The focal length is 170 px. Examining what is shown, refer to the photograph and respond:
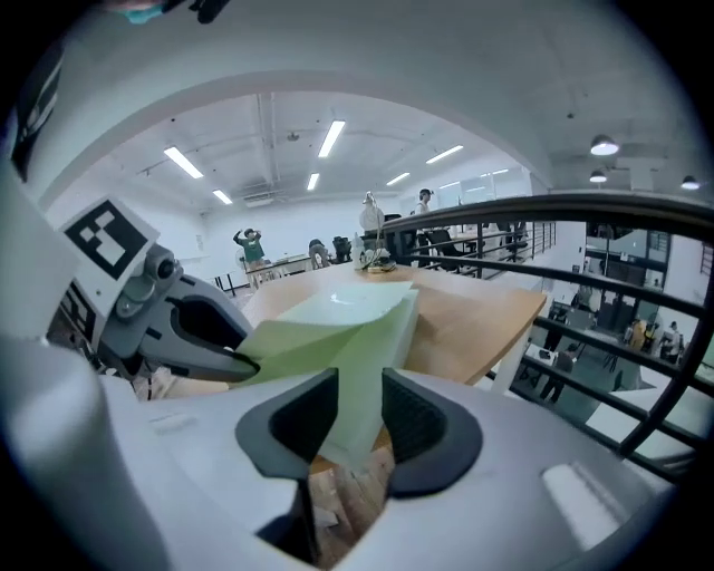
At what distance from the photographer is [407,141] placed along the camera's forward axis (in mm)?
3707

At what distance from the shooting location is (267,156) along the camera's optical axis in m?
3.259

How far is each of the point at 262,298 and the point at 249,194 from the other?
5841 mm

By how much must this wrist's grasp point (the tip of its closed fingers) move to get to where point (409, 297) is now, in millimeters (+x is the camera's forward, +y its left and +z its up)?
(235, -118, 27)

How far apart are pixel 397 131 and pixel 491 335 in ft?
16.261

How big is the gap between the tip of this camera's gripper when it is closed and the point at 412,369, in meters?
0.162

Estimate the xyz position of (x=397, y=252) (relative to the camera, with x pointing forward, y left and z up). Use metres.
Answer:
(1.107, -0.277, 0.218)

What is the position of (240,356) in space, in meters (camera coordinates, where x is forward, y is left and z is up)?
(0.132, 0.108, -0.067)

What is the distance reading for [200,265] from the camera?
4.243 metres

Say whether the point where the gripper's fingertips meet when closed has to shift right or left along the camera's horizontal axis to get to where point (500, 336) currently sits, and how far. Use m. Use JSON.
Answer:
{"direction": "right", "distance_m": 0.258}

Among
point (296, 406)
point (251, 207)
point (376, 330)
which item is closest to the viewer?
point (296, 406)

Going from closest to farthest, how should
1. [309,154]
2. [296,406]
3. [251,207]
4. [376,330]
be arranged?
[296,406] → [376,330] → [309,154] → [251,207]

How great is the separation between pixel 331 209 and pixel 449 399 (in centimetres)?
625.5

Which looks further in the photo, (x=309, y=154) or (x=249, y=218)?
(x=249, y=218)

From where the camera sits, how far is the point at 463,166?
3987 millimetres

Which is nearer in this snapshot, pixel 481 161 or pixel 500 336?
pixel 500 336

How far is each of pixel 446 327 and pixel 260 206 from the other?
642.6 cm

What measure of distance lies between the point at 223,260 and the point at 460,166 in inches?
328.88

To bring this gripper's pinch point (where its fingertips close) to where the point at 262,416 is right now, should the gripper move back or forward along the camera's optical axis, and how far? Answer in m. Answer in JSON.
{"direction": "back", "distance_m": 0.054}

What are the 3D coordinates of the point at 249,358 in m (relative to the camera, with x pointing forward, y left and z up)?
(0.136, 0.102, -0.070)

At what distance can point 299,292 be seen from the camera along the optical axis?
2.383ft

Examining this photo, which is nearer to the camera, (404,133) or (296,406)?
(296,406)

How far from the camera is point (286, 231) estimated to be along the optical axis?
5363 mm

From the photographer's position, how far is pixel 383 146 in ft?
12.976

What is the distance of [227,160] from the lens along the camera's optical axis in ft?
9.214

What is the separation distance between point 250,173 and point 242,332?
5707 millimetres

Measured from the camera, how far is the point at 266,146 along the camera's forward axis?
286.5 centimetres
